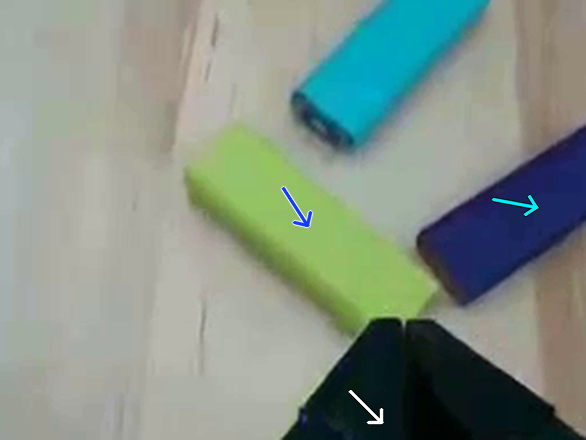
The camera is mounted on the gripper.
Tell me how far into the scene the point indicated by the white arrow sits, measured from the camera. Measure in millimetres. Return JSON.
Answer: {"value_mm": 71}
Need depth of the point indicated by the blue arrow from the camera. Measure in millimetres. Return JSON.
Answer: {"value_mm": 205}
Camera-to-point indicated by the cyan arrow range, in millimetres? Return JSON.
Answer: {"value_mm": 212}
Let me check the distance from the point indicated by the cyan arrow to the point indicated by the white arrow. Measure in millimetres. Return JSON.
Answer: {"value_mm": 156}
